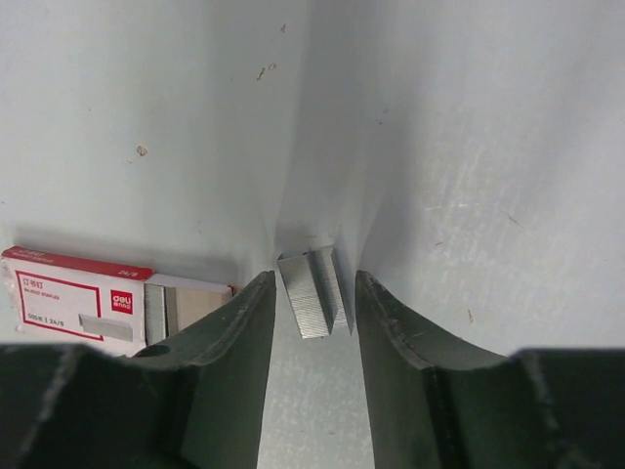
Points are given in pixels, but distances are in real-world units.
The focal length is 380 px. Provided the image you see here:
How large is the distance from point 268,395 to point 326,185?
0.101 meters

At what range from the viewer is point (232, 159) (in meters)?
0.139

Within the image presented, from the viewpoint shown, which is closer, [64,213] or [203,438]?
[203,438]

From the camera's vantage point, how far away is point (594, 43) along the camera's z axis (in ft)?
0.363

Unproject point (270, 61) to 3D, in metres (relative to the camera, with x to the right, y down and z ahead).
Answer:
(-0.016, -0.059, 0.126)

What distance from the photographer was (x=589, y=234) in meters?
0.128

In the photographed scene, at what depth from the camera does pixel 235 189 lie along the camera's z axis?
0.469 ft

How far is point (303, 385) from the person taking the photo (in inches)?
6.64

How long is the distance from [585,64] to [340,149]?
0.078m

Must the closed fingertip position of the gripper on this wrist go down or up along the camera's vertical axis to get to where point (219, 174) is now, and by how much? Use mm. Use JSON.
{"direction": "up", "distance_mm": 40}

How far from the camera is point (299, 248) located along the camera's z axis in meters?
0.147

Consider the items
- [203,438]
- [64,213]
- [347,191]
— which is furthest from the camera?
[64,213]

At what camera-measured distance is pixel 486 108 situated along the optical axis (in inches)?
4.75

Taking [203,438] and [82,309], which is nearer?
[203,438]

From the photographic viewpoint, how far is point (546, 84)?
116mm

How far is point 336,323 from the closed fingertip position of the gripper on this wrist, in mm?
21

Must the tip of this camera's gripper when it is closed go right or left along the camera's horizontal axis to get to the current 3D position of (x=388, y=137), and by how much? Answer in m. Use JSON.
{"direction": "right", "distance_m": 0.025}

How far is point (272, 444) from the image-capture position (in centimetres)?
18.4

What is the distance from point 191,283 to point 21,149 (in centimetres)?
8.7

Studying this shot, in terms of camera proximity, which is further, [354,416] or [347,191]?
[354,416]

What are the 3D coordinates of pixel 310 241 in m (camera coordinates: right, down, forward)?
(-0.003, 0.001, 0.145)

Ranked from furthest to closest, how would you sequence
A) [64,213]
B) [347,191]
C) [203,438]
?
[64,213]
[347,191]
[203,438]

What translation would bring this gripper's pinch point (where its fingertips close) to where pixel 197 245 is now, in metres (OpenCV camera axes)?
(-0.047, -0.014, 0.004)

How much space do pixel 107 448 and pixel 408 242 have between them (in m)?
0.116

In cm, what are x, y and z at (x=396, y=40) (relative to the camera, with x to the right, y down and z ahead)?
(2.5, -6.2, 11.8)

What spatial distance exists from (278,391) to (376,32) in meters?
0.148

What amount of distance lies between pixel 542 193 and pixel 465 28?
0.059 metres
